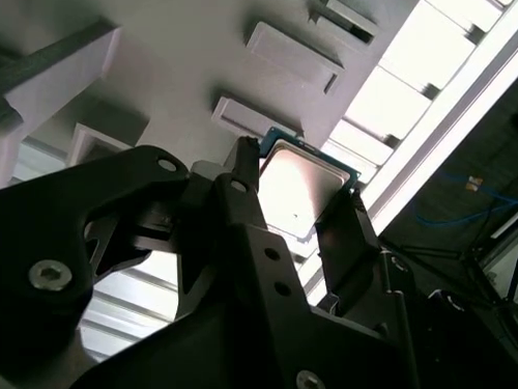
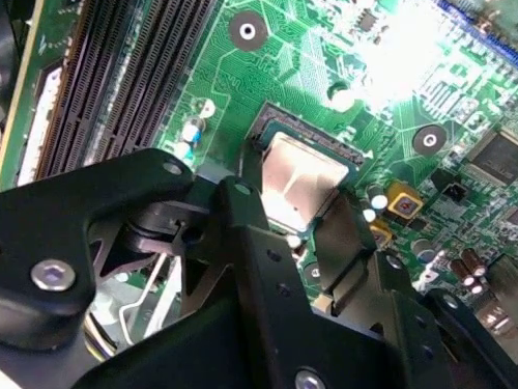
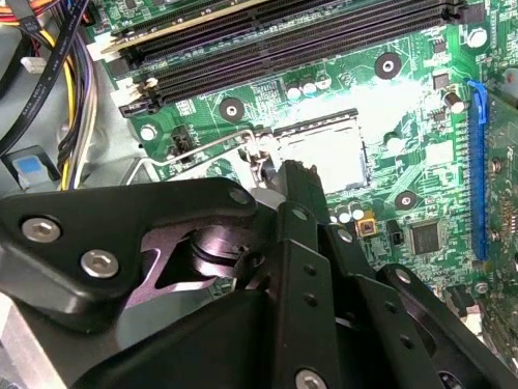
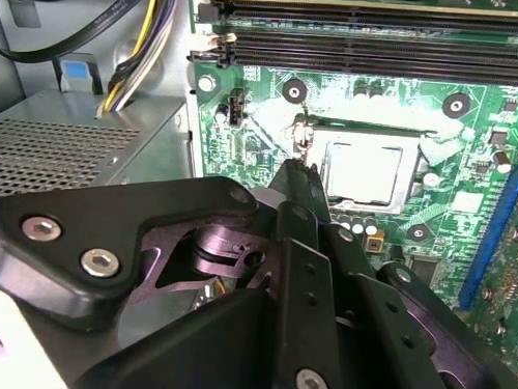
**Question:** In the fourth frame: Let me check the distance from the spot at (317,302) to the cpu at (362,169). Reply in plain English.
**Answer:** In the real scene, the spot at (317,302) and the cpu at (362,169) are separated by 0.135 meters, point to point.

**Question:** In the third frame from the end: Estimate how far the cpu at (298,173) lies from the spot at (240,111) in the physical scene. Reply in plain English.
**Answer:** A string stretched from the spot at (240,111) to the cpu at (298,173) would measure 0.031 meters.

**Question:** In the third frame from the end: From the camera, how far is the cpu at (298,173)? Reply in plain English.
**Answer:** Measured from the camera, the cpu at (298,173) is 0.150 meters away.

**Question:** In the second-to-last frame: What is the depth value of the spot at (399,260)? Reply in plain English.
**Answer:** The distance between the lens and the spot at (399,260) is 0.246 meters.

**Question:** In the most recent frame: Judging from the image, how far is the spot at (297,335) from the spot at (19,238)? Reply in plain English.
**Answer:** The straight-line distance between the spot at (297,335) and the spot at (19,238) is 0.050 meters.

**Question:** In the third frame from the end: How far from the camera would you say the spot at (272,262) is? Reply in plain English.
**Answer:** The spot at (272,262) has a depth from the camera of 0.087 meters.

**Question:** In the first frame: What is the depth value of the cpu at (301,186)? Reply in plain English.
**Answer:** Seen from the camera, the cpu at (301,186) lies at a depth of 0.150 meters.

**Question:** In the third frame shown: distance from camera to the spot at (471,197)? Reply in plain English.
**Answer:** From the lens, the spot at (471,197) is about 0.221 meters away.

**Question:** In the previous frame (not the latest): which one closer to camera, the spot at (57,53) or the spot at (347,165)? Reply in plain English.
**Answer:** Of the spot at (57,53) and the spot at (347,165), the camera is closer to the spot at (57,53).

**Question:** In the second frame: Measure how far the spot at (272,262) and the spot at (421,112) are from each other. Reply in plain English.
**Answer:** Measured in 3D, the distance from the spot at (272,262) to the spot at (421,112) is 0.090 meters.

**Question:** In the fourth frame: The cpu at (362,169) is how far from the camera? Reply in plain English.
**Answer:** The depth of the cpu at (362,169) is 0.207 meters.

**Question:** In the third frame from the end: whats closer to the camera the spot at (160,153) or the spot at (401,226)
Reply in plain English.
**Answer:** Of the spot at (160,153) and the spot at (401,226), the lower depth value goes to the spot at (160,153).

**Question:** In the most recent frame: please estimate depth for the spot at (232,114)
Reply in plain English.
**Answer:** The z-distance from the camera to the spot at (232,114) is 0.203 meters.

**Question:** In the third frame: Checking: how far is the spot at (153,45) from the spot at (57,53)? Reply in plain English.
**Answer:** The distance of the spot at (153,45) from the spot at (57,53) is about 0.040 meters.

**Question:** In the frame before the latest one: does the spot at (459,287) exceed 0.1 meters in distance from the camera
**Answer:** yes

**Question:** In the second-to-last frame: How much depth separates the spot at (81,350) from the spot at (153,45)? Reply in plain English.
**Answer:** Along the optical axis, the spot at (153,45) is offset behind the spot at (81,350) by 0.113 meters.

